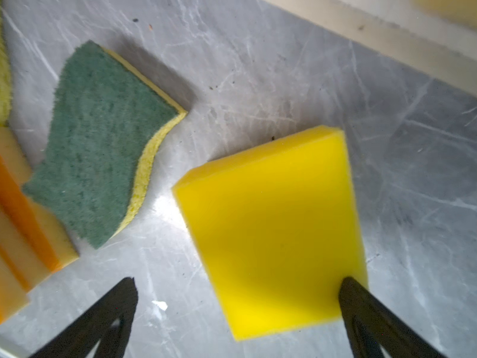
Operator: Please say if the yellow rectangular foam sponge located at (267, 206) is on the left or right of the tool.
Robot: Right.
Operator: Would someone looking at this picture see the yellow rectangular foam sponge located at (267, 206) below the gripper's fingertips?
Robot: No.
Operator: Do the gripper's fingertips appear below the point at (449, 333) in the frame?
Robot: No.
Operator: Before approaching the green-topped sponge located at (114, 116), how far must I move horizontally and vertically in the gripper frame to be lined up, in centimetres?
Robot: 7.6cm left / 6.1cm up.
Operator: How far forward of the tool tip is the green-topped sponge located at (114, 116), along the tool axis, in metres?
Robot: Approximately 0.065m.
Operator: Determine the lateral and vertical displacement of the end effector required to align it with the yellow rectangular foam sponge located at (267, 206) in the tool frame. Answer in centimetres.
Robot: 1.3cm right / 3.6cm up.
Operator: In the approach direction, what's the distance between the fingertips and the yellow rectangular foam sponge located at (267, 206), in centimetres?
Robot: Approximately 1.0cm.
